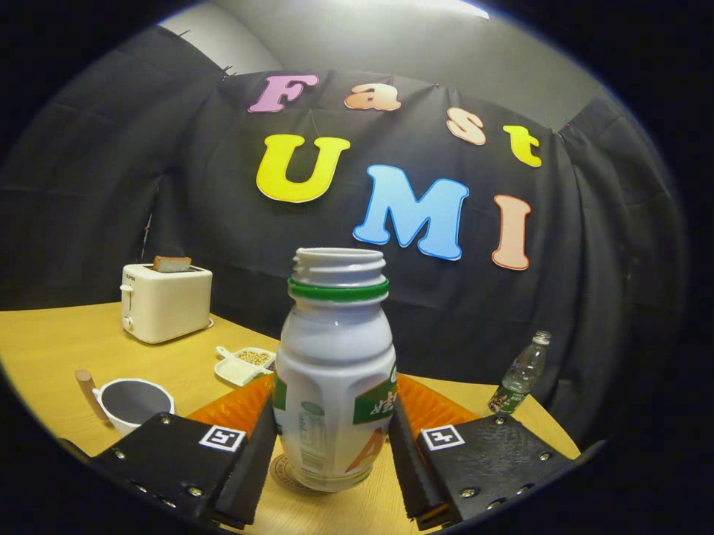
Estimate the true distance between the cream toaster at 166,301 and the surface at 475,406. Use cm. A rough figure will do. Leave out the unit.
71

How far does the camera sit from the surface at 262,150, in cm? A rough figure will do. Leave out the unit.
79

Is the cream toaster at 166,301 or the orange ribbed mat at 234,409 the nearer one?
orange ribbed mat

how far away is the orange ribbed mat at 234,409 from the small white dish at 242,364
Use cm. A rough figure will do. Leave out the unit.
36

